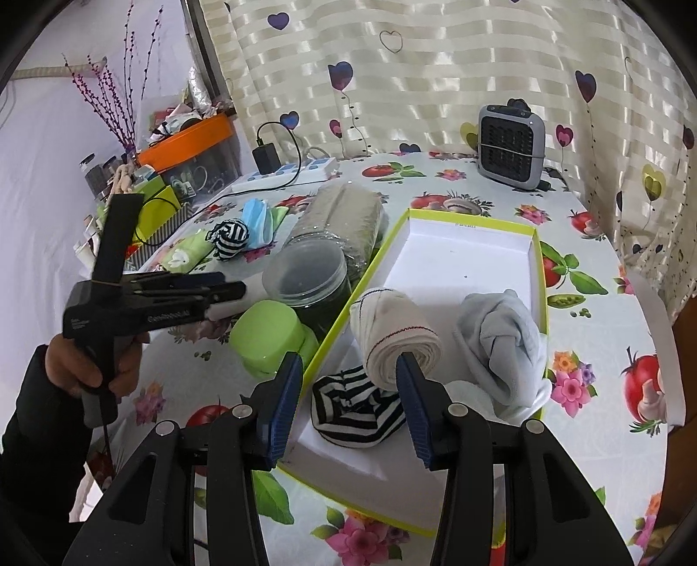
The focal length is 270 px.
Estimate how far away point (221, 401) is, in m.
0.205
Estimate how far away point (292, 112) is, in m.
0.518
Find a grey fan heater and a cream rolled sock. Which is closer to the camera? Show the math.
Grey fan heater: at (510, 153), depth ≈ 32.1 cm
Cream rolled sock: at (392, 335), depth ≈ 14.4 cm
Comparison: 14.4 < 32.1
Answer: cream rolled sock
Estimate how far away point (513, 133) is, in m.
0.295
